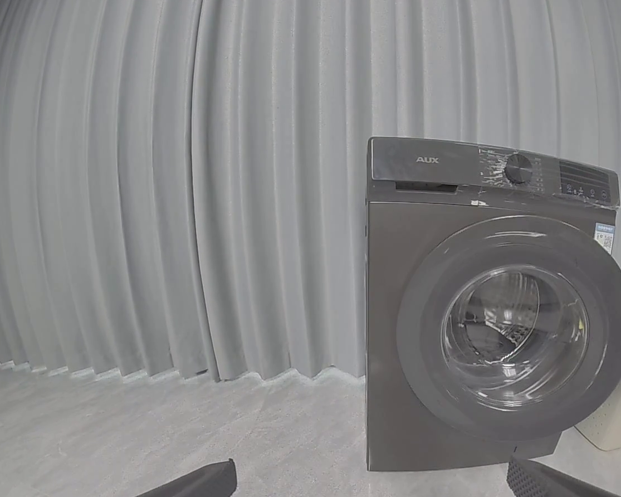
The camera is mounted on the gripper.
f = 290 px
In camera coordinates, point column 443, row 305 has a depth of 528 mm.
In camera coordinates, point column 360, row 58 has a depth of 1013 mm.
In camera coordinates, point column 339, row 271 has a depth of 1116 mm.
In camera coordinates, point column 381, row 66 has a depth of 1021 mm.
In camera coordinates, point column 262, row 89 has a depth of 1098 mm.
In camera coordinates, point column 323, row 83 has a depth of 1068 mm.
